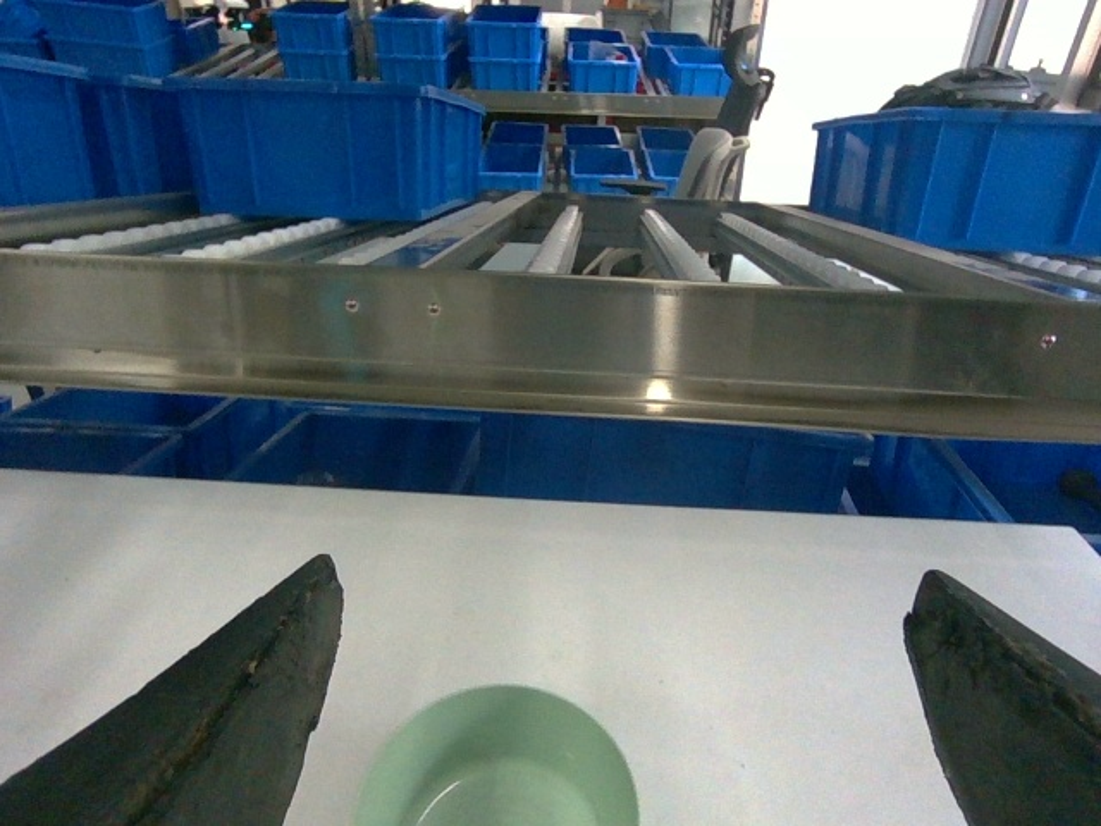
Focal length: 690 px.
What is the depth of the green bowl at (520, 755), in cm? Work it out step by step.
Physical span ≈ 10.9 cm
Opposite edges: (381, 755), (621, 755)
Span in pixels = 621 − 381 = 240 px
Distance from the camera = focal length × physical span / span in pixels = 690 × 10.9 / 240 = 31.3 cm
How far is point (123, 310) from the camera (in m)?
0.491
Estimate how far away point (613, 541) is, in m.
0.512
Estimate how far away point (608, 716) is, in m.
0.379
